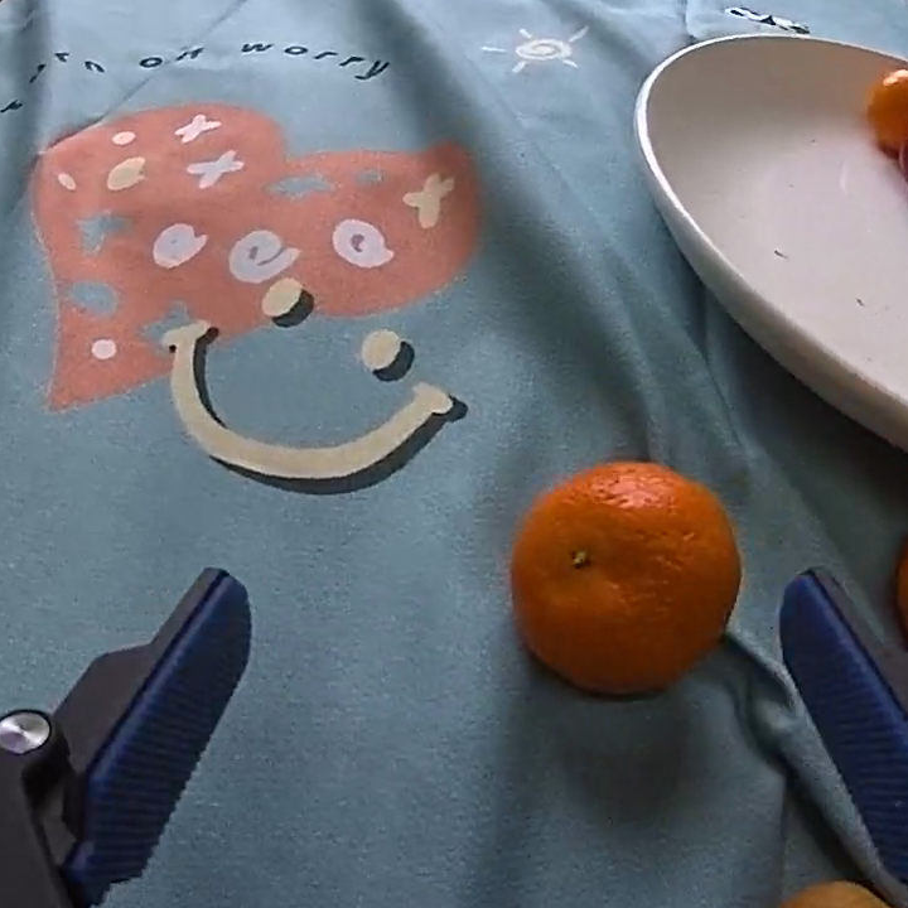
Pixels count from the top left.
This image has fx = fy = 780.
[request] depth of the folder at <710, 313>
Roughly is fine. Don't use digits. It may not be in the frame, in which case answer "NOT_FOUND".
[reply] NOT_FOUND
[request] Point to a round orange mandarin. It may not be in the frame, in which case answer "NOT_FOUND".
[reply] <627, 576>
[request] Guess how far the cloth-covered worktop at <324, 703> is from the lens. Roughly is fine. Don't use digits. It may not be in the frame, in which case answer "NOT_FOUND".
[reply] fourteen centimetres
